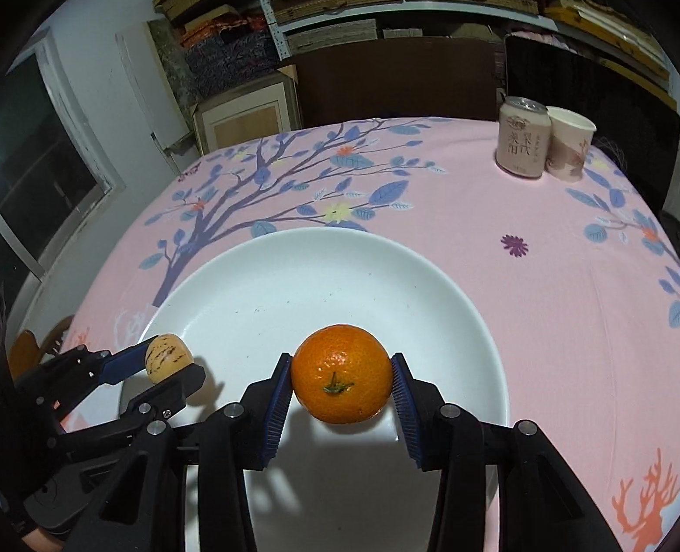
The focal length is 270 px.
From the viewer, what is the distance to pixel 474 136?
32.4 centimetres

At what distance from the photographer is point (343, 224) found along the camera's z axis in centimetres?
25.7

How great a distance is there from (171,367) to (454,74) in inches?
46.78

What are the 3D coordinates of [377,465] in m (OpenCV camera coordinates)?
(0.020, 0.101, 0.117)

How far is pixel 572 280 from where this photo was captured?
0.161 meters

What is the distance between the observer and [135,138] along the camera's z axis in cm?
91.9

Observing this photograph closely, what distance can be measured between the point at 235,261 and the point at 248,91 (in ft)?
4.034

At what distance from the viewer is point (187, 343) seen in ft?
0.626

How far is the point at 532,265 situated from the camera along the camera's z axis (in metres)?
0.181

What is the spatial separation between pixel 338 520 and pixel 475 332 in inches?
5.04

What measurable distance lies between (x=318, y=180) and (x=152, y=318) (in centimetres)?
24.4

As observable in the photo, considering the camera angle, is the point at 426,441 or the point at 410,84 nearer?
the point at 426,441

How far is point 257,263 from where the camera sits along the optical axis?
20.9cm

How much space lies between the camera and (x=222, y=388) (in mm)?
166

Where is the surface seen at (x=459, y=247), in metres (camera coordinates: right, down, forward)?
(0.100, -0.025, 0.209)

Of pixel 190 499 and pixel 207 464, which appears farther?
pixel 190 499
